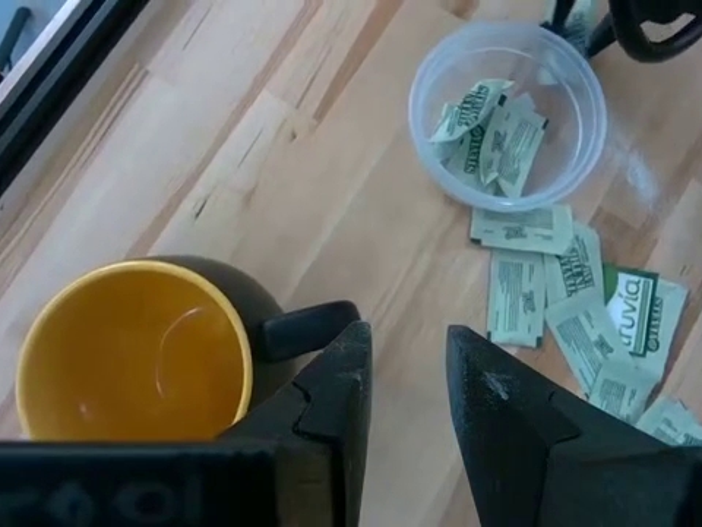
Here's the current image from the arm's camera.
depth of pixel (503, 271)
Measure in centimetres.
About 28.9 centimetres.
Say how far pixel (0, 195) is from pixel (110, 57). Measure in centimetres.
Roughly 10.9 centimetres in a straight line.
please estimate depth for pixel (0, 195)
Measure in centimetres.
Around 29.8 centimetres.
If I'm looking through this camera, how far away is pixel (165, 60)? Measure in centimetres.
Estimated at 31.0 centimetres.
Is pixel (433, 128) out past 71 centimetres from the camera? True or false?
false
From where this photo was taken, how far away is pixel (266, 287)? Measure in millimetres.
That's 290 millimetres.
